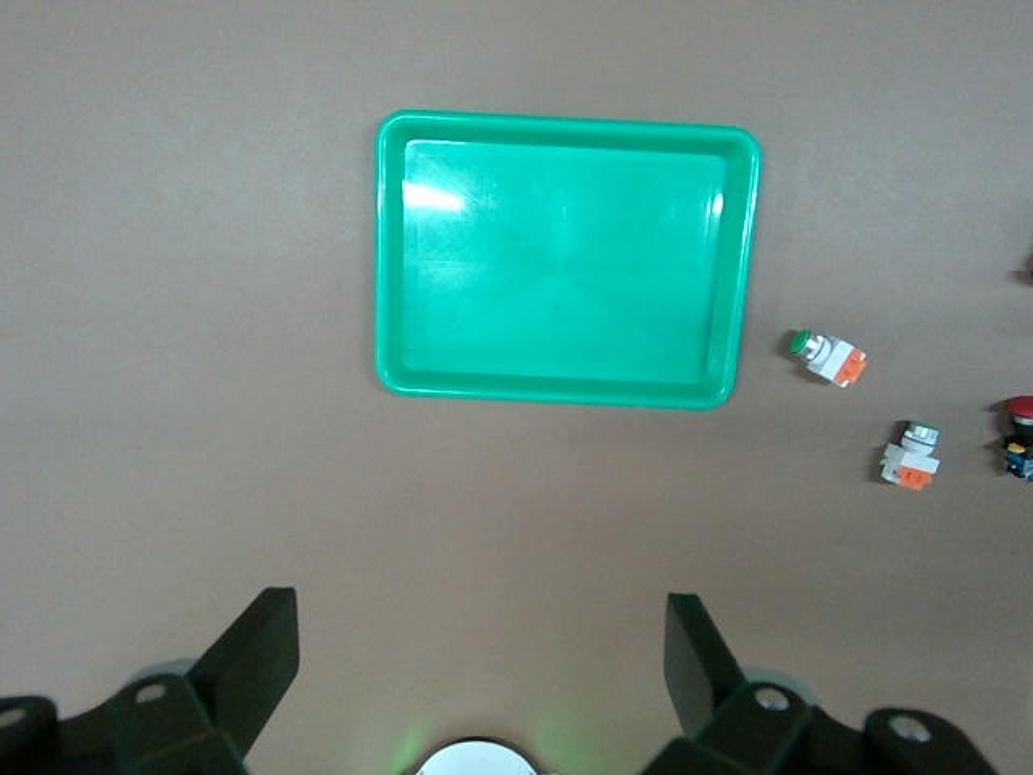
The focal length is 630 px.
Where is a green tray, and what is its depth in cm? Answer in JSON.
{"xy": [565, 257], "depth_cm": 58.6}
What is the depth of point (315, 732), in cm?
70.8
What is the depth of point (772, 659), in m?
0.69
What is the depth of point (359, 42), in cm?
54.3
